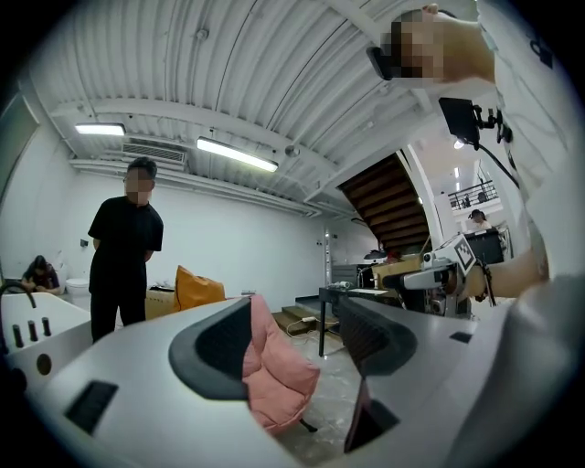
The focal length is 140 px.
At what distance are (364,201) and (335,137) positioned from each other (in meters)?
1.477

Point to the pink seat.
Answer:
(273,375)

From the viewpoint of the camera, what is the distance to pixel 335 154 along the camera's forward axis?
6.654 feet

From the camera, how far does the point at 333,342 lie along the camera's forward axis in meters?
1.600

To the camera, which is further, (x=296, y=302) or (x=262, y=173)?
(x=296, y=302)

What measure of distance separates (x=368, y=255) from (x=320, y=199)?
1611 mm

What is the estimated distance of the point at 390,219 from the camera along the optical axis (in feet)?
8.248

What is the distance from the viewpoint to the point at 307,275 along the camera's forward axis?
3.381m

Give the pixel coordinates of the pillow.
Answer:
(197, 287)

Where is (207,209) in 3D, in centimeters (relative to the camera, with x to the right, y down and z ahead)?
(-174.8, -47.7, 248.6)

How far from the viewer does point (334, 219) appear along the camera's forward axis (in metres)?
4.299

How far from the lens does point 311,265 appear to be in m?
3.501

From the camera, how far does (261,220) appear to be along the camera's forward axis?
3.057 meters

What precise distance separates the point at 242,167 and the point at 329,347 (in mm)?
3193

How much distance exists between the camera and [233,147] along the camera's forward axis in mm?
1531

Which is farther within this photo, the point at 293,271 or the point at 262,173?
the point at 293,271

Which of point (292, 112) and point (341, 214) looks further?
point (341, 214)

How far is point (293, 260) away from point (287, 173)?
1974 mm

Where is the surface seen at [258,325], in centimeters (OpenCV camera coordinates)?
(-24.6, 62.1, 80.7)
